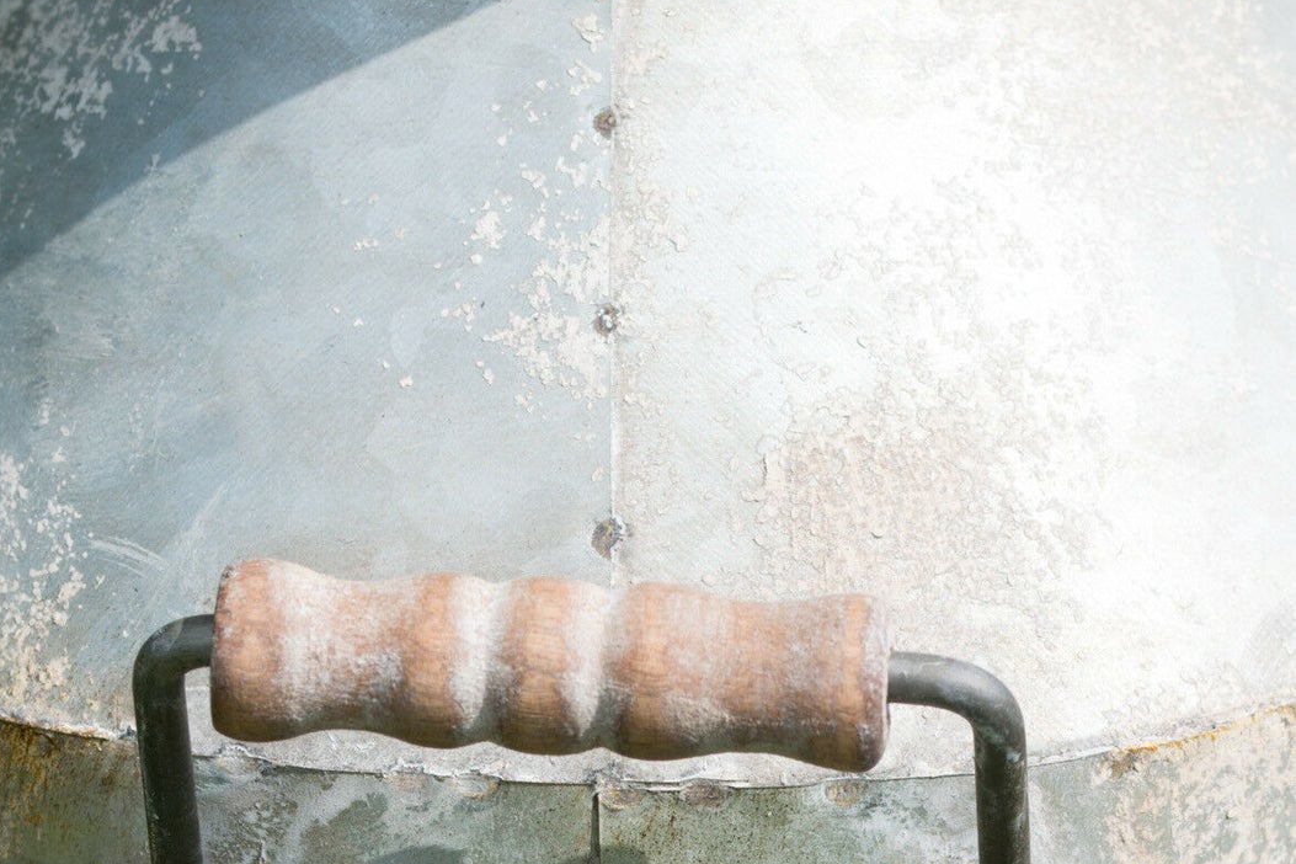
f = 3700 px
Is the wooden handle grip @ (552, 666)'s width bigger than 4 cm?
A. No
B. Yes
A
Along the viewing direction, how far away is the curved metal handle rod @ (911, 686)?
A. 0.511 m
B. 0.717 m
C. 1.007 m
A
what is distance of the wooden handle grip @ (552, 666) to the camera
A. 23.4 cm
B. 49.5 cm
B
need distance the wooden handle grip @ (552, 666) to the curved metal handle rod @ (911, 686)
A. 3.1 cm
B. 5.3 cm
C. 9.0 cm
B
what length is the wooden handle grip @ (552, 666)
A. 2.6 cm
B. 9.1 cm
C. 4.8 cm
B
